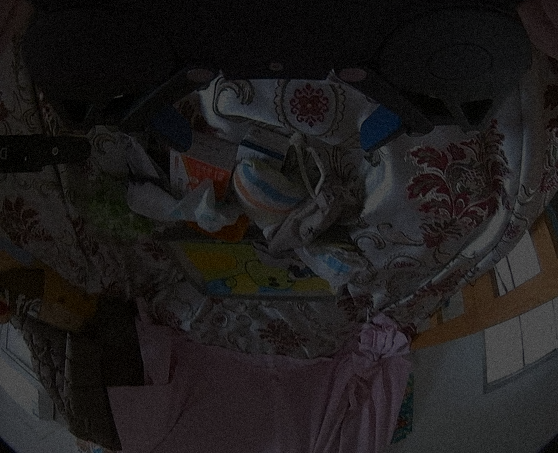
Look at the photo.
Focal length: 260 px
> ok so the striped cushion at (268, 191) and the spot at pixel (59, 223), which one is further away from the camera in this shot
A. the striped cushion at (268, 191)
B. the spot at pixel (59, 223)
B
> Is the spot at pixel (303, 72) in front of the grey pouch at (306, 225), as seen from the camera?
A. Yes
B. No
A
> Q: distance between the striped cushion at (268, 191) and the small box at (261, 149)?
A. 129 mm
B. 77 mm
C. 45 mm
C
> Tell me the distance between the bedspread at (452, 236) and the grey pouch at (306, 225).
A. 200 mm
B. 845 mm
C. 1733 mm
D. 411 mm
A
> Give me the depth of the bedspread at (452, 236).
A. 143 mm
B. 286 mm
B
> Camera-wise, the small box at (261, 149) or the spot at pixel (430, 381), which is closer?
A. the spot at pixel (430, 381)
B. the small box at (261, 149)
B
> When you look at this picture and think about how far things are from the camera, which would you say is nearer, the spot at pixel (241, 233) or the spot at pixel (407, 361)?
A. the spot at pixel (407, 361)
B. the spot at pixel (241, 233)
B
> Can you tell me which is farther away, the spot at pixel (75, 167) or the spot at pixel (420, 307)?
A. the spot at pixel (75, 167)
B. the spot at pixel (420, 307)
B
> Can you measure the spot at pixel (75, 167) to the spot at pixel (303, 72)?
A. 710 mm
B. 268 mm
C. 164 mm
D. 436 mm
D
